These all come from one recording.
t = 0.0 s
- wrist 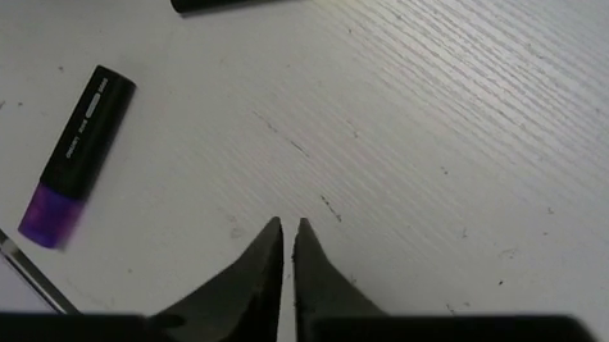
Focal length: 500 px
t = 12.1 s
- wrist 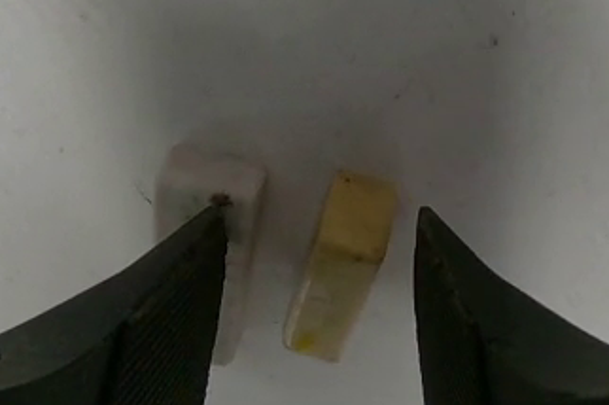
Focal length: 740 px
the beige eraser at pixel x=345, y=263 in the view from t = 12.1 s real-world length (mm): 39
